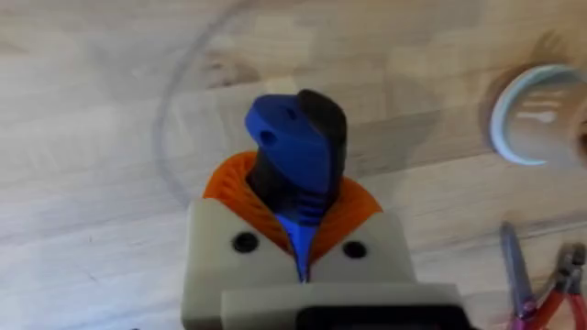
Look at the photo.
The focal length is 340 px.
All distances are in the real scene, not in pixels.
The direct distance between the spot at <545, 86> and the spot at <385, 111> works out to 0.12 m.
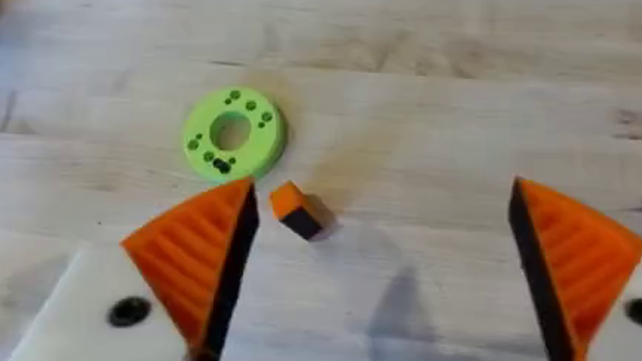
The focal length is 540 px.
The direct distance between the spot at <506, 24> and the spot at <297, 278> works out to 0.29 m.
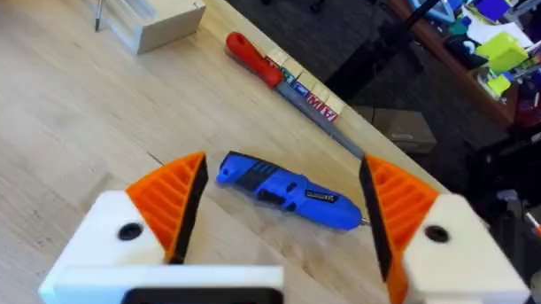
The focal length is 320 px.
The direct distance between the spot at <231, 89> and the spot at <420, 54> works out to 2.93 m.
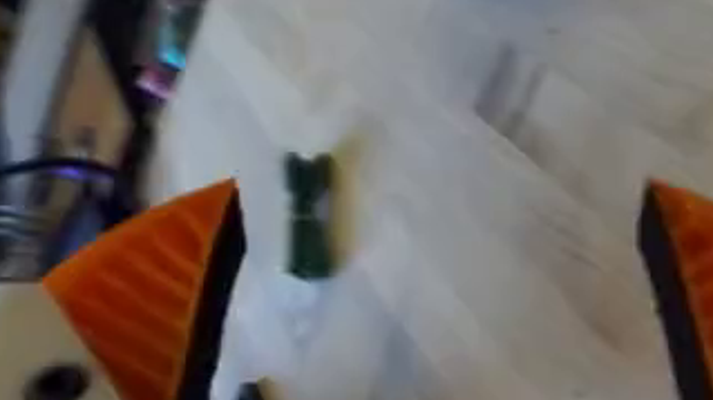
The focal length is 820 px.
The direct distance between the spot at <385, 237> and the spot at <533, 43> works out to 0.17 m.
